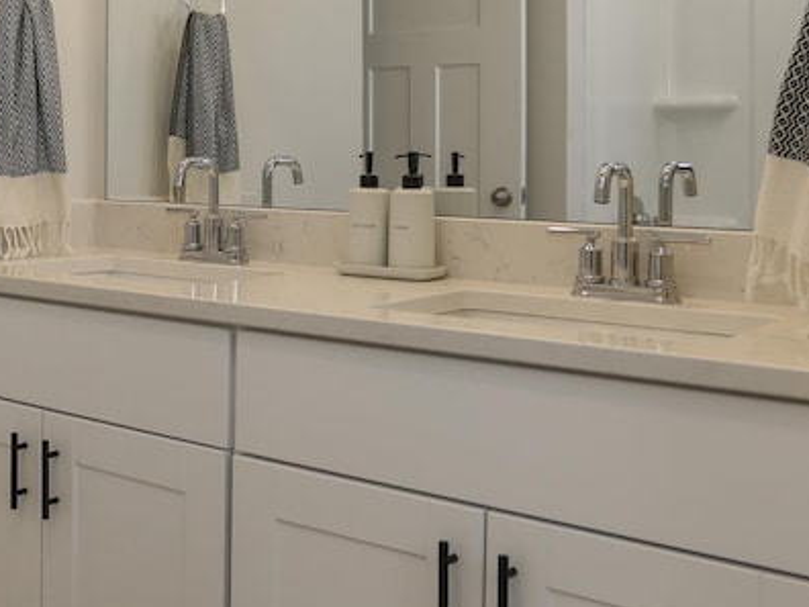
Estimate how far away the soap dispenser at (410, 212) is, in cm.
205.9
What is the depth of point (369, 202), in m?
2.119
